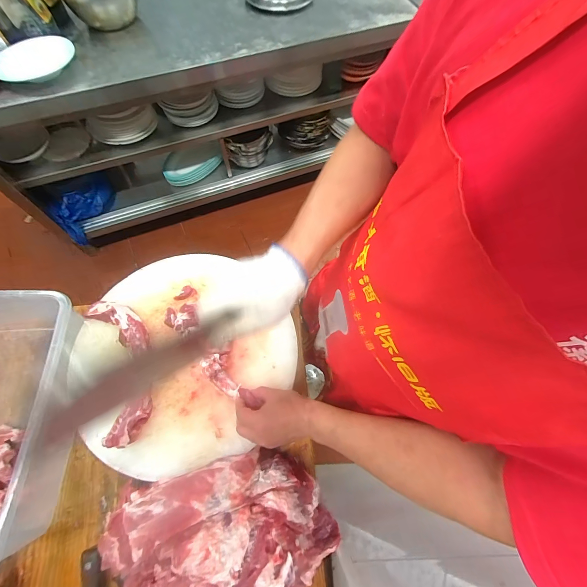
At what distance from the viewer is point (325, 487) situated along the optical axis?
81.8cm

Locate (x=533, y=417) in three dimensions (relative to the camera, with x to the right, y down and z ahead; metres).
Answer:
(0.158, 0.082, 0.187)

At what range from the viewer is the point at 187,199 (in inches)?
59.00

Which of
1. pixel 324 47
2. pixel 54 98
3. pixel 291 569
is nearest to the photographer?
pixel 291 569

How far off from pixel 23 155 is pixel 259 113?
1016 millimetres

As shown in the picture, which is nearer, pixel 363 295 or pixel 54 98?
pixel 363 295

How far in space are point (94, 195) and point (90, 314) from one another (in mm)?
1127

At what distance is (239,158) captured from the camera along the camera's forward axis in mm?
1477

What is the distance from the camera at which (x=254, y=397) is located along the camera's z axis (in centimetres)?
47.5

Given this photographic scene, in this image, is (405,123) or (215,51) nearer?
(405,123)

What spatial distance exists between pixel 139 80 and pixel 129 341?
952 mm

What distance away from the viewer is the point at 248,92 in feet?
4.171

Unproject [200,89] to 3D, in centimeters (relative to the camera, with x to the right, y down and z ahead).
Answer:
(-35.1, -77.1, 107.6)

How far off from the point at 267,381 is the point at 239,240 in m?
1.303

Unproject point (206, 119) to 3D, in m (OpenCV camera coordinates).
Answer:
(-0.400, -0.794, 1.300)

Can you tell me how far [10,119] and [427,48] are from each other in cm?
130.7

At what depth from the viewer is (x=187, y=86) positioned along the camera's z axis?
3.385ft

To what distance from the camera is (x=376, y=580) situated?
1.176 feet

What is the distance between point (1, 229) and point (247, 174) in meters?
1.330

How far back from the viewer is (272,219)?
1.721 meters

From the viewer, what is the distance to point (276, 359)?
21.20 inches

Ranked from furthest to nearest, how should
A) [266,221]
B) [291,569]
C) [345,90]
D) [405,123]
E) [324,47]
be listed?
[266,221]
[345,90]
[324,47]
[291,569]
[405,123]

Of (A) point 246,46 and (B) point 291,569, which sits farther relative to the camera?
(A) point 246,46
